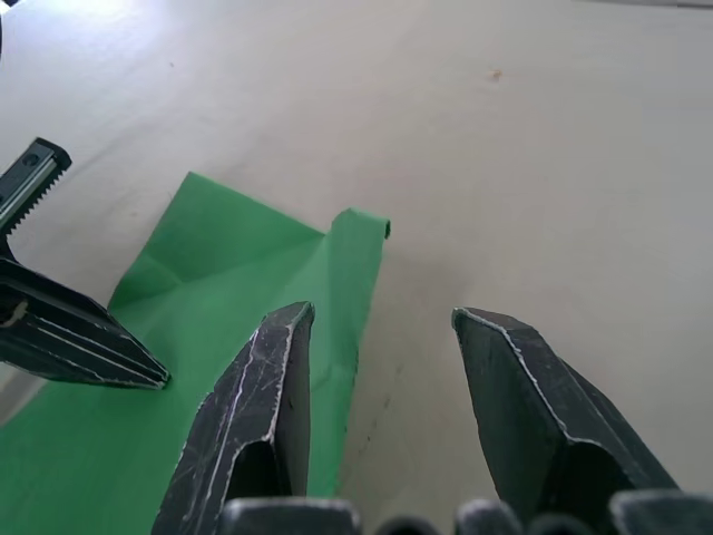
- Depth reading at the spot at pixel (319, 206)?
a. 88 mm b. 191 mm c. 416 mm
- b. 191 mm
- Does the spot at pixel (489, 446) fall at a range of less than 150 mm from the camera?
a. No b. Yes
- b. Yes
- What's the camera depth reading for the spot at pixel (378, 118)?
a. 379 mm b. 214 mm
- b. 214 mm
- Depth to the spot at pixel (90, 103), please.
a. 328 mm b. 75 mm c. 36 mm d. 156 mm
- a. 328 mm
